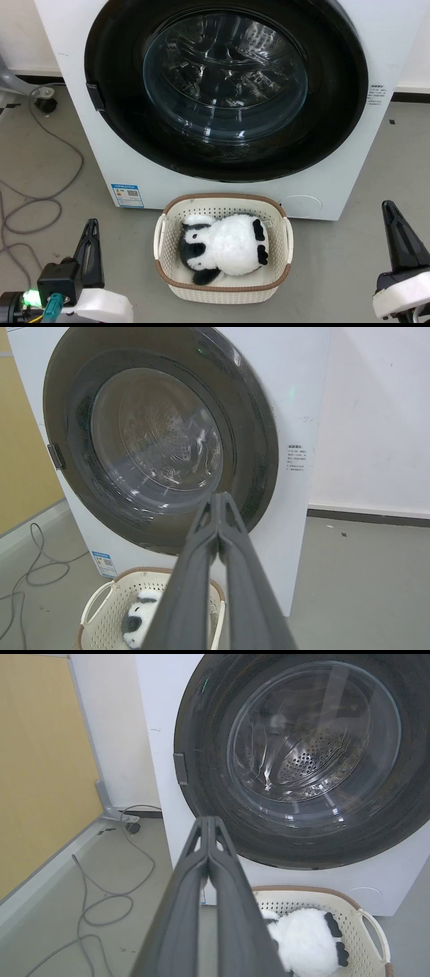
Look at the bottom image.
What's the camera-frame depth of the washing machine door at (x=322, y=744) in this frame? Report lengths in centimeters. approx. 43 cm
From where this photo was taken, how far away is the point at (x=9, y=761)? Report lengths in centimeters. approx. 65 cm
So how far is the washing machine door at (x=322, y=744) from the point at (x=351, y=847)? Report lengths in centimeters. approx. 22 cm
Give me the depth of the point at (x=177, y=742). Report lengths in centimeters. approx. 39 cm
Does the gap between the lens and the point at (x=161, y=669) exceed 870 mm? nope
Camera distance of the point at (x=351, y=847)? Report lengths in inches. approx. 18 in
